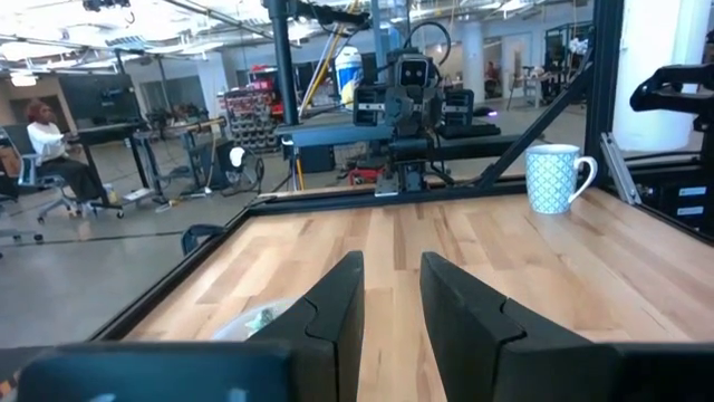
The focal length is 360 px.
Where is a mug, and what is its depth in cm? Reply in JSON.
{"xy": [553, 161], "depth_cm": 47.4}
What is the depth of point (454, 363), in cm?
7.8
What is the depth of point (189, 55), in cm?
342.5
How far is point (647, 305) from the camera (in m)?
0.31
